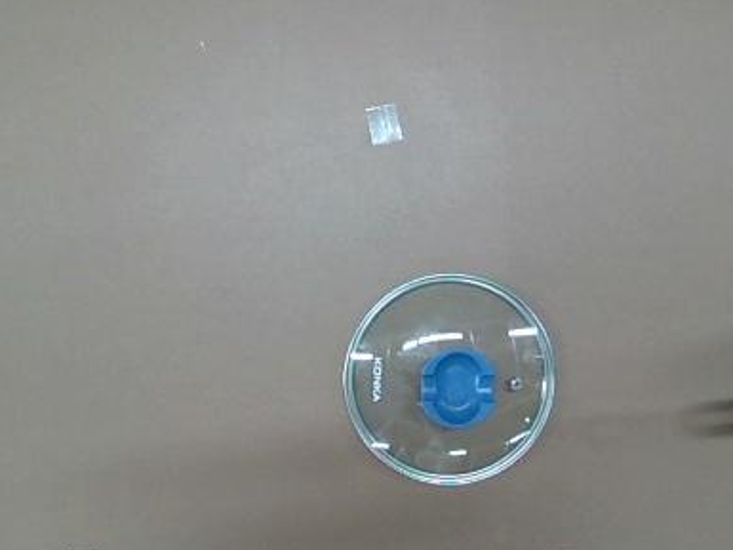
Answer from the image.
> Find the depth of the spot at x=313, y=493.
60.2 cm.
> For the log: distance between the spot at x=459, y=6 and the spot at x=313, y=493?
41.4 cm.
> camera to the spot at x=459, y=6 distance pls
59.8 cm.
